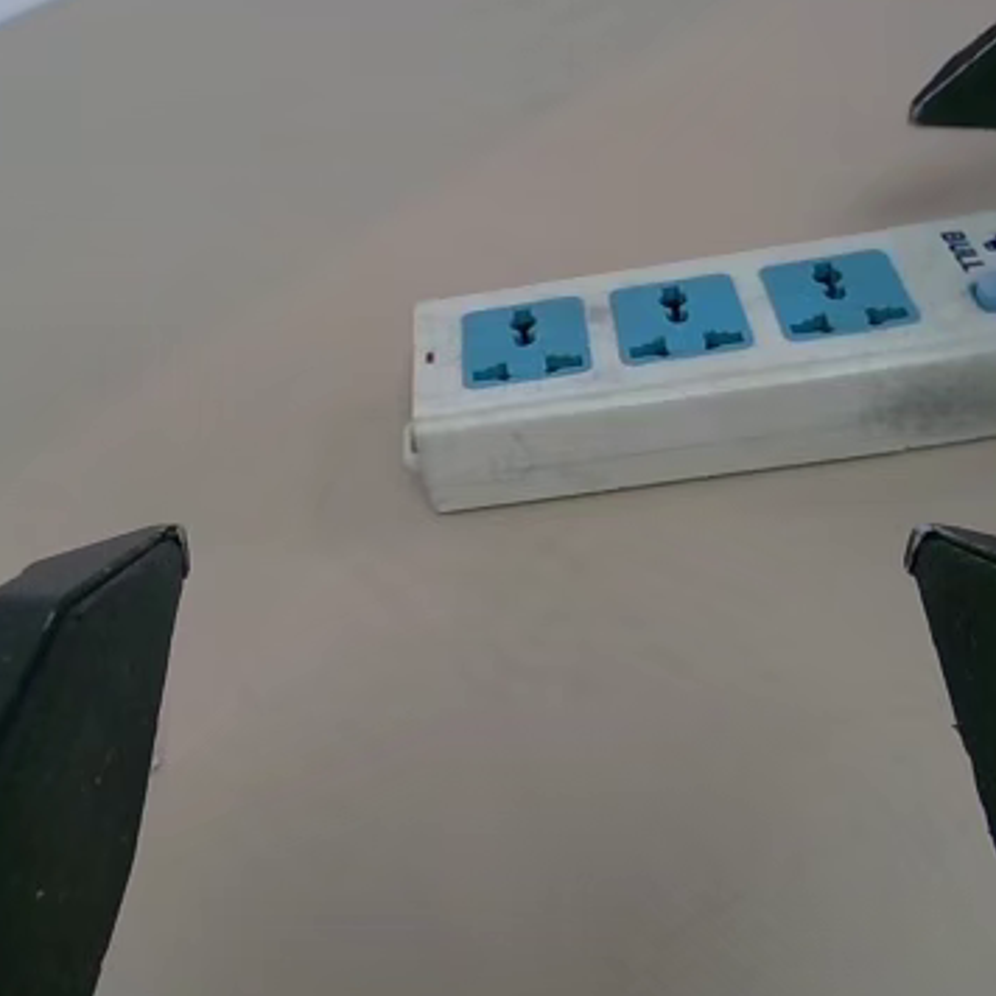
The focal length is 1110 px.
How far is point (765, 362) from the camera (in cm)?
27.5
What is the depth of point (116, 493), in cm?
32.6
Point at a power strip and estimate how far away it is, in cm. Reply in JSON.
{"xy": [938, 331], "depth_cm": 27.1}
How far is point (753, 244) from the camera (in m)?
0.357
